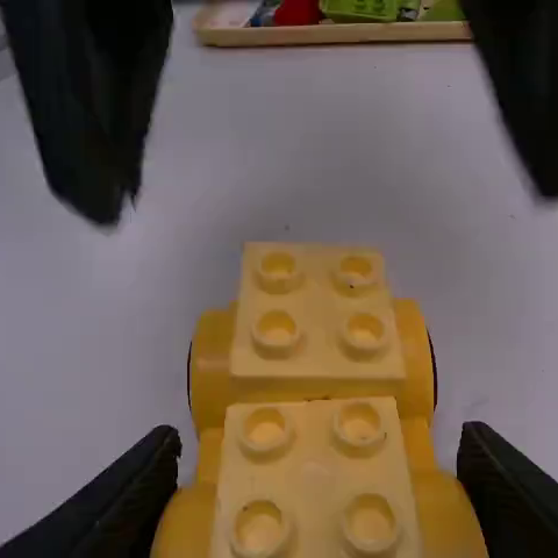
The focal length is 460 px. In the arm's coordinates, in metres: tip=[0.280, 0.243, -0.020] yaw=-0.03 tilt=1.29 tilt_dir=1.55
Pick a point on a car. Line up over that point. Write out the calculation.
Car: at (316, 464)
Spot straight below the gripper: (326, 451)
Gap right in the image ≈ -0.002 m
Gap up in the image ≈ -0.010 m
Image right, in the arm's axes = (cos(yaw), sin(yaw)) = (cos(-0.03), sin(-0.03)) = (1.000, -0.030)
Image up, in the arm's axes = (-sin(yaw), cos(yaw)) = (0.030, 1.000)
Move = gap right × image right + gap up × image up = -0.002 × (1.000, -0.030) + (-0.010) × (0.030, 1.000) = (-0.002, -0.010) m
Goal = tip + move = (0.280, 0.243) + (-0.002, -0.010) = (0.278, 0.233) m
Distance to move = √((-0.002)² + (-0.010)²) = 0.010 m
Lined up before moving (within 0.02 m)? 0.010 < 0.02, so yes
